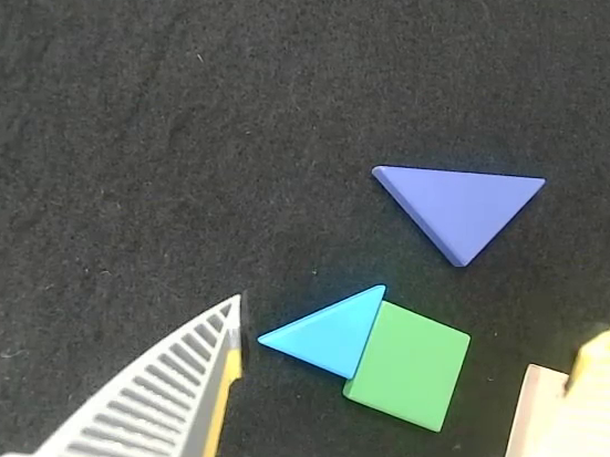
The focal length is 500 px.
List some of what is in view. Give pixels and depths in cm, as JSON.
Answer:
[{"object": "cyan triangle", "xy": [324, 334], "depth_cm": 16.6}]

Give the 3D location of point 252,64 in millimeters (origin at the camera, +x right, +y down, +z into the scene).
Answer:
(-18, -58, 178)

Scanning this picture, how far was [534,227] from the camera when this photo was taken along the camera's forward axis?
0.196 metres

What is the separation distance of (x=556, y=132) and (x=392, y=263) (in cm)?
8.4

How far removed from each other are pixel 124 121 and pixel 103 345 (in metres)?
0.074

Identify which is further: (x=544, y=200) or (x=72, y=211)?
(x=544, y=200)

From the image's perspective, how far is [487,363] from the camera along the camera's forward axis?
18.7cm

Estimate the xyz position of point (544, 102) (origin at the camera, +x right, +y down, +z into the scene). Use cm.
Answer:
(9.2, -4.9, 20.2)

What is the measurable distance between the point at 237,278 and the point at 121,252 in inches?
1.54

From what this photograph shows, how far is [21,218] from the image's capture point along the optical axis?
15.7cm

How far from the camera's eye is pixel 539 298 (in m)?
0.194

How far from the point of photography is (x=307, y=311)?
17.4 cm

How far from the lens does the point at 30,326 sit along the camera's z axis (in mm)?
154

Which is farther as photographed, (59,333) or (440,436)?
(440,436)

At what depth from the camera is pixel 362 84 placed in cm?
18.6

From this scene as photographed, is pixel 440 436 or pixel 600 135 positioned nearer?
pixel 440 436

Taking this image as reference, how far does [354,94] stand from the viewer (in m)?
0.185

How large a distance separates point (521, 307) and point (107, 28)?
0.582 ft
